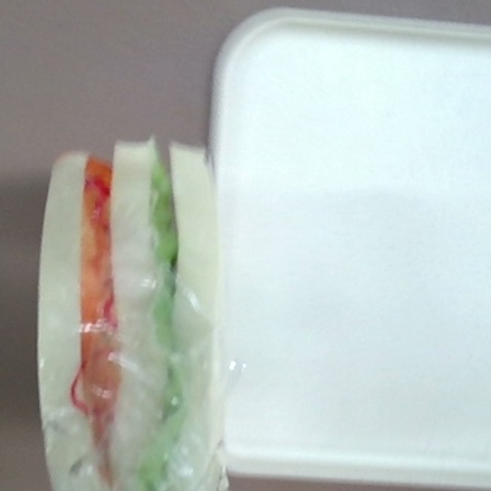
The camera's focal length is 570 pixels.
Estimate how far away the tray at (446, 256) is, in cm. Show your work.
Physical size ≈ 27.7 cm
Edge pixels: (434, 485), (463, 27)
Size in pixels = √((463 - 434)² + (485 - 27)²) = 459 px
Distance from the camera = focal length × physical size / size in pixels = 570 × 27.7 / 459 = 34.4 cm
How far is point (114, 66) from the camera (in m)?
0.300
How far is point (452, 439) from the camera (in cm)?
36.8
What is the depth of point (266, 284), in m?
0.335
